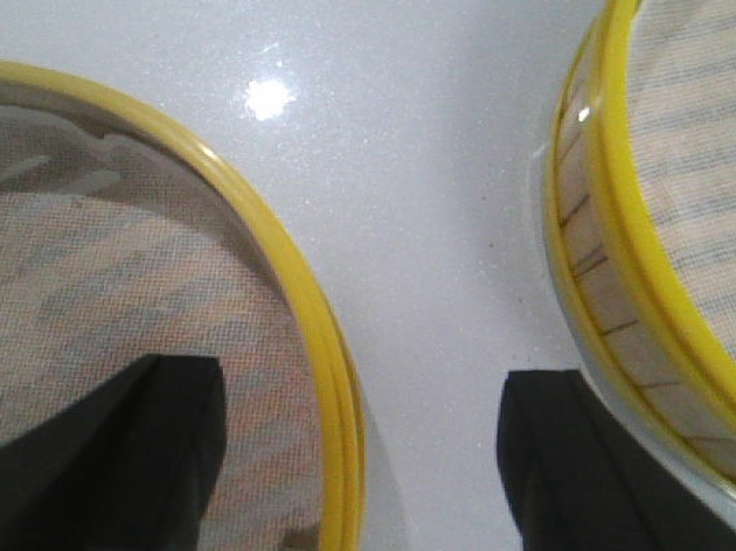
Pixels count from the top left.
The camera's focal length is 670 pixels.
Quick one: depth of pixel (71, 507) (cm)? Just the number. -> 7.8
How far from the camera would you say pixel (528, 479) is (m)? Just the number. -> 0.093
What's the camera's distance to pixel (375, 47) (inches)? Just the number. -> 9.7
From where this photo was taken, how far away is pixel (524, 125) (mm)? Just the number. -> 239
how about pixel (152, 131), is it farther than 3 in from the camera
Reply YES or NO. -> YES
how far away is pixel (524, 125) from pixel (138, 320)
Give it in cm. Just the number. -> 14.6
